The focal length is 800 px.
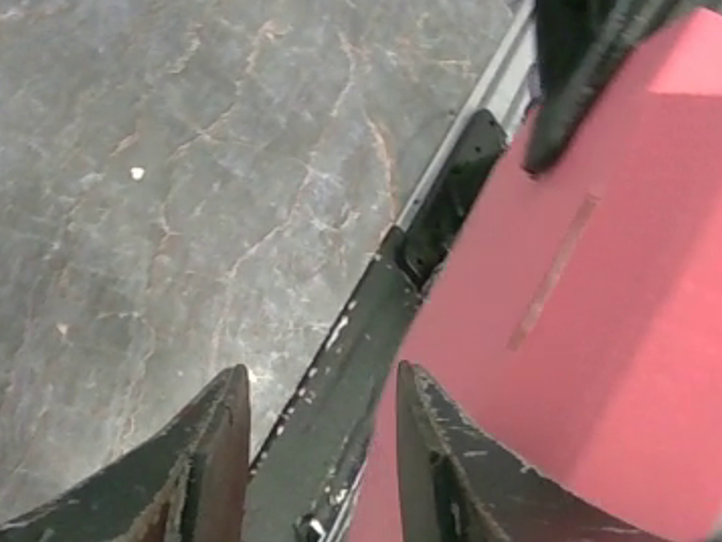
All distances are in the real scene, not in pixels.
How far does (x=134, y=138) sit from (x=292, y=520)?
22.6 centimetres

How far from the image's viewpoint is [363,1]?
60.9 cm

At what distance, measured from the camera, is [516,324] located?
0.175 meters

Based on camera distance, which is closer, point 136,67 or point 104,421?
point 104,421

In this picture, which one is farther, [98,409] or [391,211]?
[391,211]

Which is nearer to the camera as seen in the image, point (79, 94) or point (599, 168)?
point (599, 168)

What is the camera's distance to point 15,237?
1.200 ft

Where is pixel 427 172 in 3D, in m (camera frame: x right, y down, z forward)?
(0.050, -0.075, 0.608)

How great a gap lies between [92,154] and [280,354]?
0.501ft

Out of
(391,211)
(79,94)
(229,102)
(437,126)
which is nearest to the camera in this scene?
(79,94)

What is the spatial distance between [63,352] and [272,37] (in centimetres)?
26.4

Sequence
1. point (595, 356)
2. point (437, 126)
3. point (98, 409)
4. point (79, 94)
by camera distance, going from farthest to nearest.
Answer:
point (437, 126)
point (79, 94)
point (98, 409)
point (595, 356)

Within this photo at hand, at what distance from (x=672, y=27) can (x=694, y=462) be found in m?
0.094

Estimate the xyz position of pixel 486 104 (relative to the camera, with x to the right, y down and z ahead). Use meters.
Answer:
(0.109, -0.145, 0.696)

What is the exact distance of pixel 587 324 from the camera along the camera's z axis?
14.8cm

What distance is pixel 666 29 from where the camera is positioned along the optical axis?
0.175 meters

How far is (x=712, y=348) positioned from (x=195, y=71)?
39.6cm

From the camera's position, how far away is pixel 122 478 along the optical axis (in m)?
0.088

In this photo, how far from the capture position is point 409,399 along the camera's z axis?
120 mm

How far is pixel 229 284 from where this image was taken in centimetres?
44.7

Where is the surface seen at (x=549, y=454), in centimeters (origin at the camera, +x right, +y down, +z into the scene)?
(3.3, 3.2, 14.0)

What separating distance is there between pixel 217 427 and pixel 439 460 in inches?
1.22

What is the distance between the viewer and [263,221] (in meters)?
0.479
